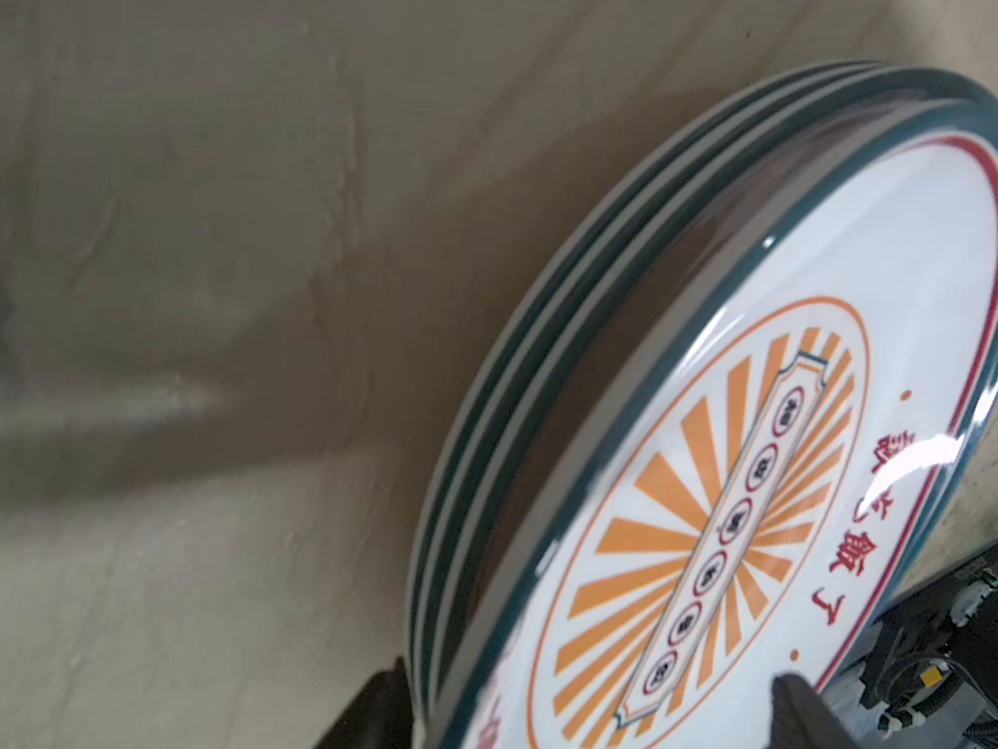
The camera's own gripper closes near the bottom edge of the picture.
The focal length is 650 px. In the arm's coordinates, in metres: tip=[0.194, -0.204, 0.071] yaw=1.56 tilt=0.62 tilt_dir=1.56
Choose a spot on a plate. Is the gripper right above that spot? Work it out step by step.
Plate: at (796, 388)
Spot straight below the gripper: (416, 487)
Offset right in the image ≈ 0.086 m
Offset up in the image ≈ 0.008 m
Image right, in the arm's axes = (cos(yaw), sin(yaw)) = (cos(1.56), sin(1.56)) = (0.011, 1.000)
Image up, in the arm's axes = (-sin(yaw), cos(yaw)) = (-1.000, 0.011)
Move = offset right · image right + offset up · image up = 0.086 · (0.011, 1.000) + 0.008 · (-1.000, 0.011) = (-0.007, 0.086) m
Goal = tip + move = (0.194, -0.204) + (-0.007, 0.086) = (0.187, -0.118) m
Distance to move = √((-0.007)² + 0.086²) = 0.086 m
Lined up (within 0.02 m)? 0.086 ≥ 0.02, so no
